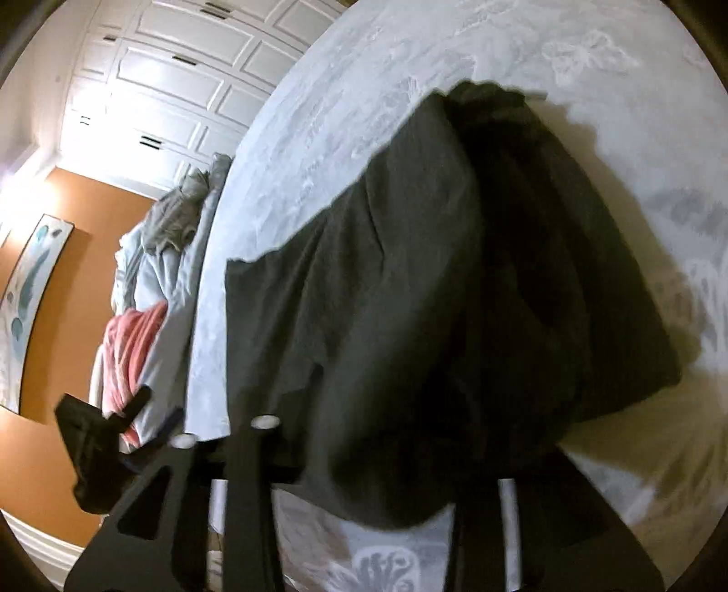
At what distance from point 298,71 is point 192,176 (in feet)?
2.391

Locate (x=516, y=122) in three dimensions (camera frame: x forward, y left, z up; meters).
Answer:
(0.105, -0.077, 0.087)

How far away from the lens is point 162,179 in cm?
186.8

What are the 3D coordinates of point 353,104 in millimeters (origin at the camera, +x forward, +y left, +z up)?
(284, 11, 233)

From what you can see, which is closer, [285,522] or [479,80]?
[479,80]

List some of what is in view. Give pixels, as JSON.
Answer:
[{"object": "orange wall", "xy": [59, 319]}, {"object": "pants", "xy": [432, 296]}]

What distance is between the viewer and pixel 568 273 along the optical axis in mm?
87

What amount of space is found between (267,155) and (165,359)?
63.0 cm

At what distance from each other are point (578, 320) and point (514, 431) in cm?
4.6

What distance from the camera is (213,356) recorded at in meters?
0.453

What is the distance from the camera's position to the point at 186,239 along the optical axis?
1.129 meters

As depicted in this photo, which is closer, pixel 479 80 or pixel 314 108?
pixel 479 80

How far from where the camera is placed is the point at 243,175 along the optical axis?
75.0 centimetres

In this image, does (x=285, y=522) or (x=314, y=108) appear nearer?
(x=285, y=522)

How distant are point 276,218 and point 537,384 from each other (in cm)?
35.5

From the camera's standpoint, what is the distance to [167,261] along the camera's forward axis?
105.3cm

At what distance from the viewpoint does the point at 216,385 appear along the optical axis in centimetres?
39.4

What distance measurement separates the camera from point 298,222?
290 millimetres
